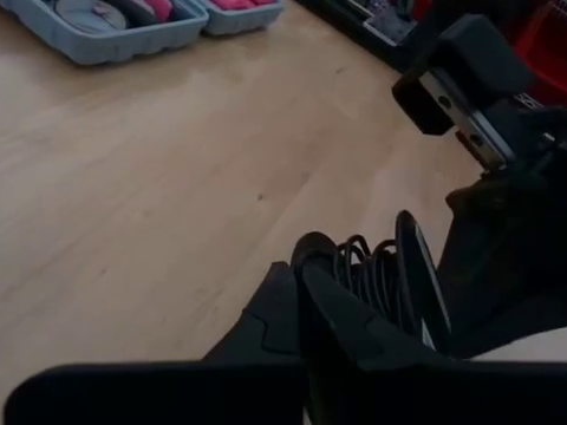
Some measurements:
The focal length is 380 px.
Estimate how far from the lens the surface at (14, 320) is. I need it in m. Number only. 0.125
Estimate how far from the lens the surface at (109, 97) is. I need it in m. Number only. 0.218
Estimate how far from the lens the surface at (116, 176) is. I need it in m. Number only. 0.184
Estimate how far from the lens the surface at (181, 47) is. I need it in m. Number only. 0.289
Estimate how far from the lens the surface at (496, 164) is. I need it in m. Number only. 0.160
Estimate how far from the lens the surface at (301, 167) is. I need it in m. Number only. 0.261
